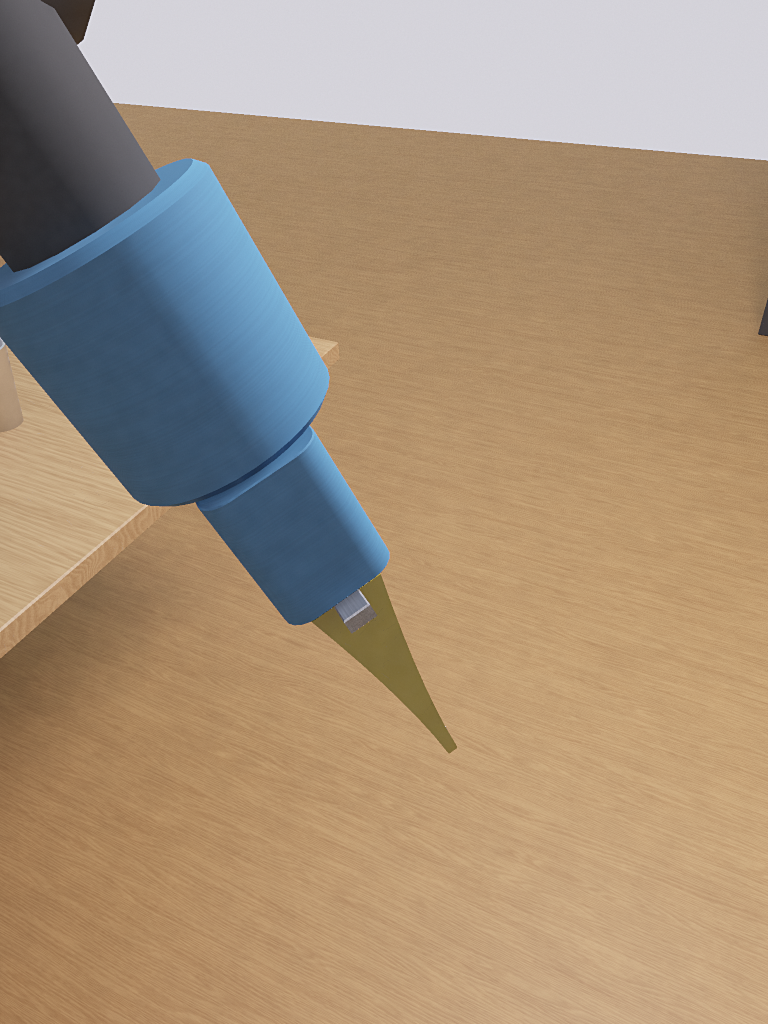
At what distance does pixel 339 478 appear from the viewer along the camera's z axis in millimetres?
240

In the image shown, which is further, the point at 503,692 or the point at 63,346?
the point at 503,692

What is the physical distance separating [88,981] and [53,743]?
455mm

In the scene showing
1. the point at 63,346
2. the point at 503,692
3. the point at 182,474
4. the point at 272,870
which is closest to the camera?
the point at 63,346

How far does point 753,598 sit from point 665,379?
3.183 feet

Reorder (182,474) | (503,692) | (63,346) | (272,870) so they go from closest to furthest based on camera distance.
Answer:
(63,346)
(182,474)
(272,870)
(503,692)

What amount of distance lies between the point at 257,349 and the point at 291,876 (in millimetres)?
1248

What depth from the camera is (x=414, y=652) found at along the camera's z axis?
1.658 metres

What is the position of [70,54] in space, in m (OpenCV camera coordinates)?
(-0.075, -0.109, 0.192)

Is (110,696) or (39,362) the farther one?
(110,696)

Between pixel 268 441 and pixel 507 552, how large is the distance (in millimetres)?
1702

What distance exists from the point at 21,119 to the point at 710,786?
4.867ft

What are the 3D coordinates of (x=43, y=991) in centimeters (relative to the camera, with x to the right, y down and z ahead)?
(-49.1, 69.2, 116.8)

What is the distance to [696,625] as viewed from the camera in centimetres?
169.3

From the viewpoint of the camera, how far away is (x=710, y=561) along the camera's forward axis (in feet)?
6.061

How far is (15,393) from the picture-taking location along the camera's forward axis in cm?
102.7

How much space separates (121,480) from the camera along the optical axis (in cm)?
23.9

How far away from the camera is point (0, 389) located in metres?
1.000

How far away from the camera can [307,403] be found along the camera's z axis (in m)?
0.233

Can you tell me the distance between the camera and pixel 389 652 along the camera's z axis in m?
0.289

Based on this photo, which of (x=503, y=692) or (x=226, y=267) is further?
(x=503, y=692)

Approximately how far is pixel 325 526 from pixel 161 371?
0.066 m

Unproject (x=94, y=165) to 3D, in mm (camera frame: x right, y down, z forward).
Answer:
(-70, -84, 195)
